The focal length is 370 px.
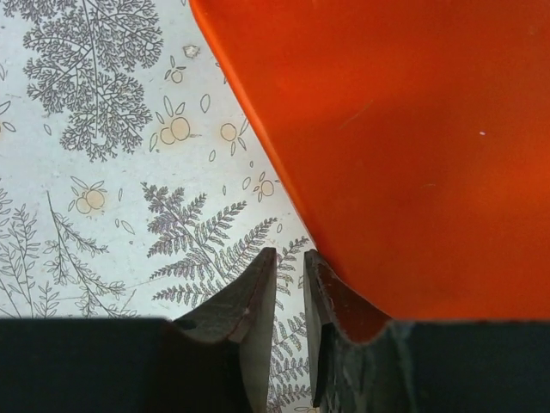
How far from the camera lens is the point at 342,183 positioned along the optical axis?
127 mm

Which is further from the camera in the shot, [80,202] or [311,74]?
[80,202]

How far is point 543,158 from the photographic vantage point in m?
0.12

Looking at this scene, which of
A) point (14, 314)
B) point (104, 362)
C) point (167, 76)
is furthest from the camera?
point (14, 314)

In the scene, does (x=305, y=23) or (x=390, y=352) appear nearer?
(x=390, y=352)

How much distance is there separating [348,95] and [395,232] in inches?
1.97

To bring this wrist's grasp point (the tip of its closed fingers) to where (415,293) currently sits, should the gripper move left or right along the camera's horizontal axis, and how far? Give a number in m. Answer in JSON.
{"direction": "right", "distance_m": 0.046}

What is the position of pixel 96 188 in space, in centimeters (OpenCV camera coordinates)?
(-9.3, -0.9, 19.7)

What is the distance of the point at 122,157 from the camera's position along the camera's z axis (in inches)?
7.57

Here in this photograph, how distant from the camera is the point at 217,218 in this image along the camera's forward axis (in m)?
0.20

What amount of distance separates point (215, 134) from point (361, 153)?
0.09 metres

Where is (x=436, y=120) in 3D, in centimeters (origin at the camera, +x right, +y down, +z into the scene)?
(5.3, -2.8, 12.0)

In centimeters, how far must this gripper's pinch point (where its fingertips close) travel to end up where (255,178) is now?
5.6

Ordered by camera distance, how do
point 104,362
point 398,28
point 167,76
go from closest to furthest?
1. point 104,362
2. point 398,28
3. point 167,76

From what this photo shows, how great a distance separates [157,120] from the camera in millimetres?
187

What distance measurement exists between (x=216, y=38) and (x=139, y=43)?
73mm

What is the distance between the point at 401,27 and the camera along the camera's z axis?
0.374 feet

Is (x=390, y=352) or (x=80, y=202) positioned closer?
(x=390, y=352)

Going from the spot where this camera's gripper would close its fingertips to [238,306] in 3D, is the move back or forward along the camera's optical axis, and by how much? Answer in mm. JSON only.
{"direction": "back", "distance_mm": 63}

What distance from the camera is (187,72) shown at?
18.1 centimetres

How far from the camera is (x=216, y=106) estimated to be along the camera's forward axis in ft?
0.60

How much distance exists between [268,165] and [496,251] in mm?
108

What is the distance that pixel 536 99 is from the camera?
117mm

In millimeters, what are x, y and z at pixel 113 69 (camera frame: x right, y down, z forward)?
(-78, -66, 182)

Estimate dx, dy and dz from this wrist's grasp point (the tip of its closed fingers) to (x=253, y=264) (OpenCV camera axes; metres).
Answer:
(-0.013, -0.001, -0.029)
